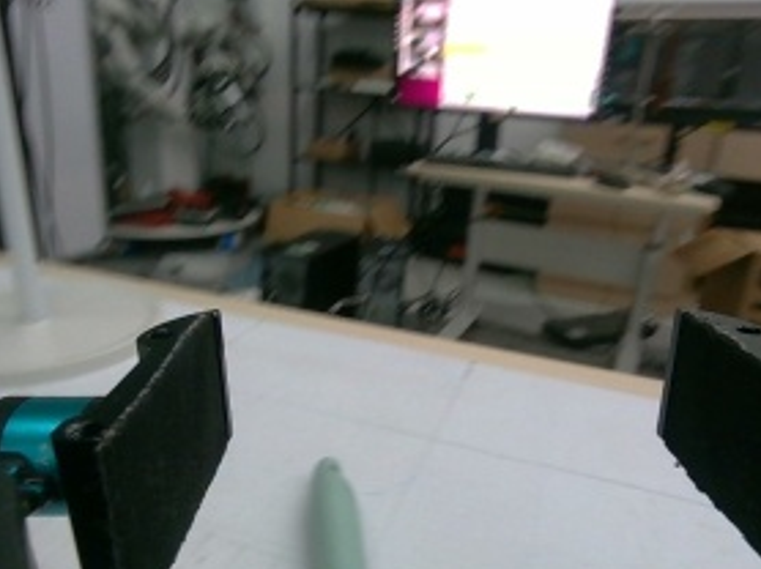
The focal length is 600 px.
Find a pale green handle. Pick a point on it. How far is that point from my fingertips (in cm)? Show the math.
Where the fingertips would meet: pixel (430, 356), depth ≈ 11.2 cm
Pale green handle: pixel (340, 559), depth ≈ 25.6 cm
Forward = object depth − fingertip depth = 25.6 − 11.2 = 14.4 cm
Right of the fingertips ≈ -2.7 cm
Down from the fingertips ≈ 9.6 cm
Distance = √(forward² + right² + down²) = √(14.4² + (-2.7)² + 9.6²) = 17.5 cm
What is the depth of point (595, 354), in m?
2.16
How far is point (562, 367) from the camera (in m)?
0.50
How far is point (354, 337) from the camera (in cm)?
53.0
